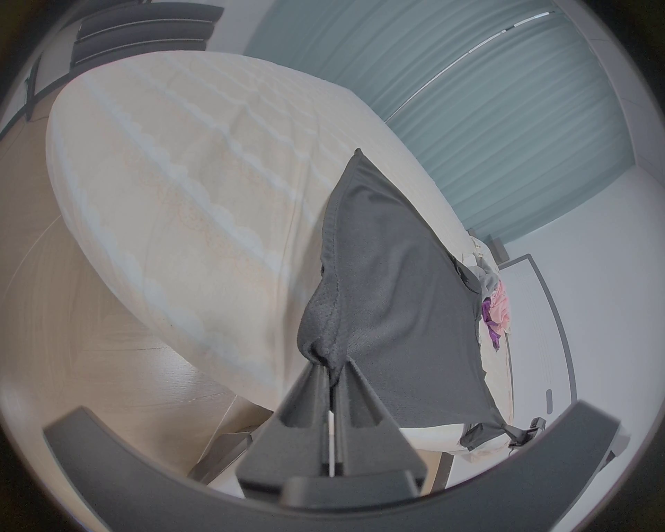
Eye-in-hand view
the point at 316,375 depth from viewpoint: 2.6 in.
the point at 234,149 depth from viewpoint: 6.1 in.
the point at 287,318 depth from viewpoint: 5.2 in.
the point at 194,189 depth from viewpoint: 4.5 in.
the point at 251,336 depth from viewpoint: 4.4 in.
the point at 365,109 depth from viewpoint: 31.7 in.
